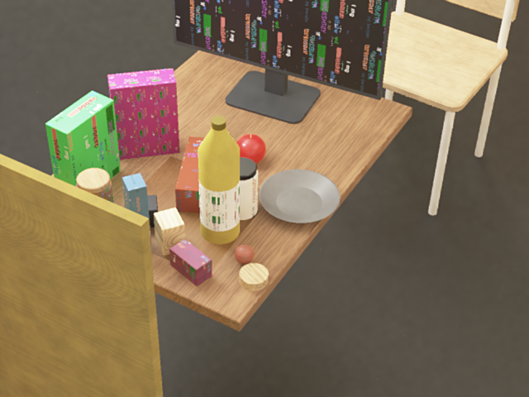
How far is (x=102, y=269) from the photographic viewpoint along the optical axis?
1584 millimetres

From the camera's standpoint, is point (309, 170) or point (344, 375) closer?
point (309, 170)

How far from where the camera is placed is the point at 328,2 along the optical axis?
2.333m

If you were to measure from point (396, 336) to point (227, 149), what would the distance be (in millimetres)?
1126

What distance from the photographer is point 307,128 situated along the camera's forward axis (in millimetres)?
2496

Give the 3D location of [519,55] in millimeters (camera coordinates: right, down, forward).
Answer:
(1060, -596, 4061)

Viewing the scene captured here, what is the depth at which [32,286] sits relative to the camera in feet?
5.692

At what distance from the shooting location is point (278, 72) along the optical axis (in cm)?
252.6

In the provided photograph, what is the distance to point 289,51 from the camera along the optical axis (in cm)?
247.0

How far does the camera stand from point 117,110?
2.289m

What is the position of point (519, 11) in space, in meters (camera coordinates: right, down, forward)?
(1.128, -0.824, 4.320)

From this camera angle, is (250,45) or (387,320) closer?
(250,45)

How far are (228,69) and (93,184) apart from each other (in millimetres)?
727

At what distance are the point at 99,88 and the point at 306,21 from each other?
5.288 feet

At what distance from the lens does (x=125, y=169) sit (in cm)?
235.9

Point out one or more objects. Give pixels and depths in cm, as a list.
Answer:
- plate [299, 196]: 229.3 cm
- monitor [290, 47]: 246.1 cm

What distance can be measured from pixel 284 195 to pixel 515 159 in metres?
1.525

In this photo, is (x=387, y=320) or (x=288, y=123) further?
(x=387, y=320)
